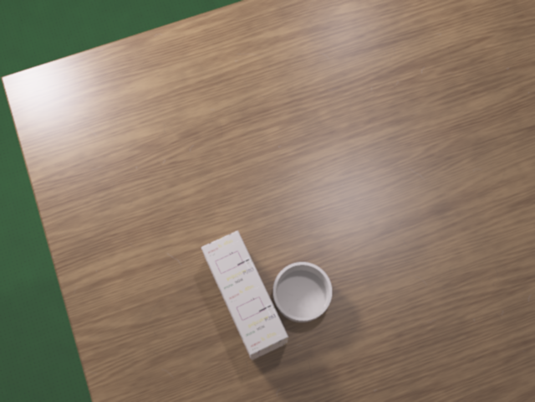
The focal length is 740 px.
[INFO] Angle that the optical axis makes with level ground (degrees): 73
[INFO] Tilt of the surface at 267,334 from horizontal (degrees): 0
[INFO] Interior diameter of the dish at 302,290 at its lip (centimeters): 6.5
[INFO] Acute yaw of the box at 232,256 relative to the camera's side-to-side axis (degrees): 65
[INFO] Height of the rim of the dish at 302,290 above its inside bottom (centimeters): 2.5
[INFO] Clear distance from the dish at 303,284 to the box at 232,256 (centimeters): 0.6
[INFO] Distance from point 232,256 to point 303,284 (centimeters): 10.8
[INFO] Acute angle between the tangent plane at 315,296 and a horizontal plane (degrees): 0
